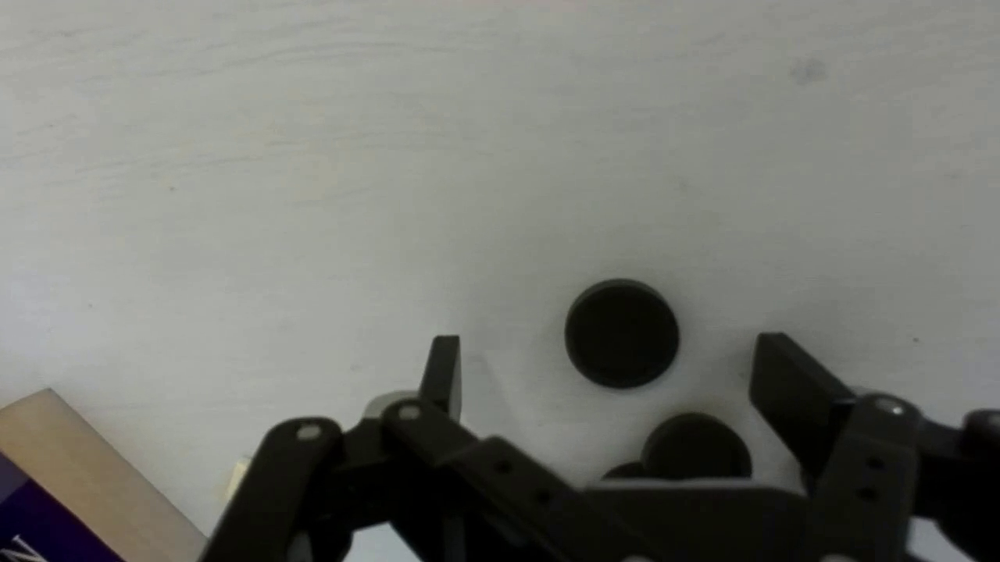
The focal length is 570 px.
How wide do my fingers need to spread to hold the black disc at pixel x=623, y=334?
Around 3.1 centimetres, I'd say.
